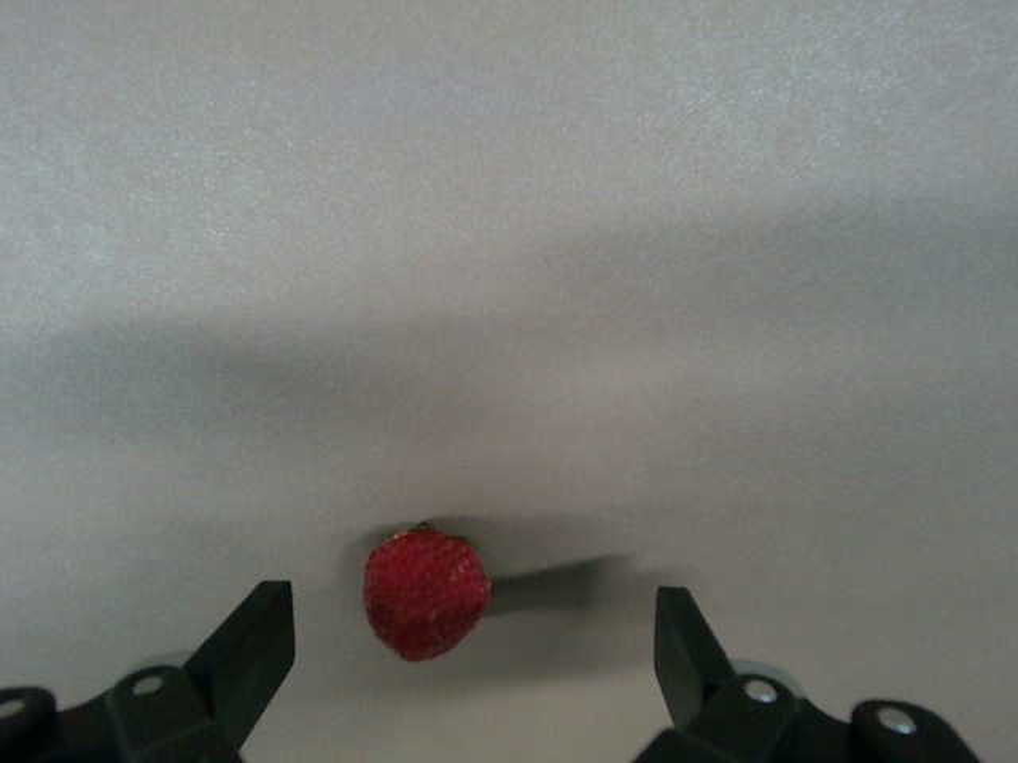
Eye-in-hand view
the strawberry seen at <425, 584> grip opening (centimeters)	3.1
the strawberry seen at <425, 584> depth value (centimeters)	14.8
